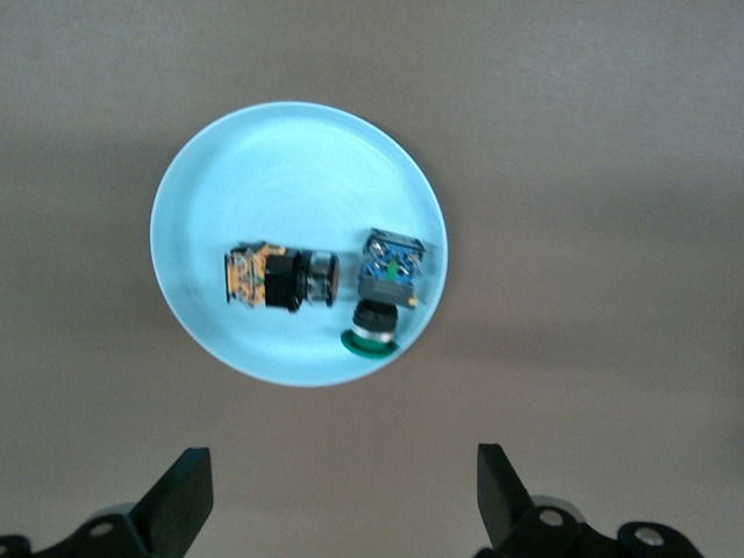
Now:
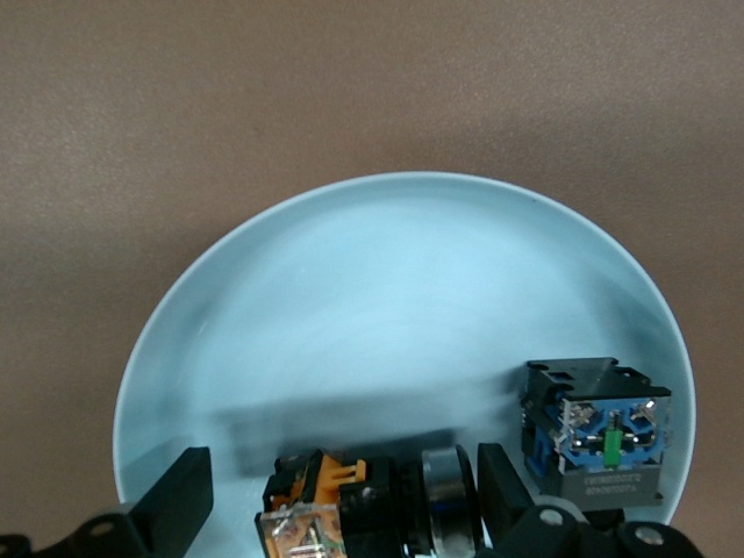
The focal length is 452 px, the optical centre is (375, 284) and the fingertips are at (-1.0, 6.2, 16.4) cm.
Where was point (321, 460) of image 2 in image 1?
[264, 244]
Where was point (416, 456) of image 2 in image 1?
[310, 252]
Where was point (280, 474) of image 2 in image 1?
[241, 246]
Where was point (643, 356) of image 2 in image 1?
[429, 238]
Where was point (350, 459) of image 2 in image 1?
[277, 246]
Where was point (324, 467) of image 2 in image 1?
[265, 246]
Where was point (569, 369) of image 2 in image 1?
[388, 233]
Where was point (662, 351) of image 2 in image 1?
[436, 235]
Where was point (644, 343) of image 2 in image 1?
[430, 231]
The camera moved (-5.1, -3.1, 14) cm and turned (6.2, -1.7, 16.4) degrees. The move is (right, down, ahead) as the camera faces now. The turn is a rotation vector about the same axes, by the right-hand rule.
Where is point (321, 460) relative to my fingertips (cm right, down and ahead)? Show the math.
Match in image 1: (264, 244)
Lens distortion: small
With the camera's turn undone = (264, 244) rotated by (-6.2, 1.7, -16.4) degrees = (278, 323)
Parallax in y = 323 - 460 = -137 px
Pixels from centre = 323 - 284 = 39 px
Depth = (focal length · move down - pixels from centre · move ahead) / parallax = (452 · (-3.1) - 39 · 14) / (-137) = (-1401.2 - 546) / (-137) = -1947.2 / (-137) = 14.2 cm
Right of the camera = (x - centre x) · depth / focal length = (321 - 375) · 14.2 / 452 = -1.7 cm
Down from the camera = (y - centre y) · depth / focal length = (460 - 284) · 14.2 / 452 = 5.5 cm
From the fingertips = (right, down, depth) - fingertips = (-1.7, 5.5, 14.2) - (-1.0, 6.2, 16.4) = (-0.7, -0.7, -2.2) cm
Between the fingers? yes
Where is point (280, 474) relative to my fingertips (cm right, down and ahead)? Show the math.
Match in image 1: (241, 246)
Lens distortion: small
With the camera's turn undone = (241, 246) rotated by (-6.2, 1.7, -16.4) degrees = (257, 332)
Parallax in y = 332 - 474 = -142 px
Pixels from centre = 332 - 284 = 48 px
Depth = (focal length · move down - pixels from centre · move ahead) / parallax = (452 · (-3.1) - 48 · 14) / (-142) = (-1401.2 - 672) / (-142) = -2073.2 / (-142) = 14.6 cm
Right of the camera = (x - centre x) · depth / focal length = (280 - 375) · 14.6 / 452 = -3.1 cm
Down from the camera = (y - centre y) · depth / focal length = (474 - 284) · 14.6 / 452 = 6.1 cm
From the fingertips = (right, down, depth) - fingertips = (-3.1, 6.1, 14.6) - (-1.0, 6.2, 16.4) = (-2.1, -0.1, -1.8) cm
Between the fingers? maybe
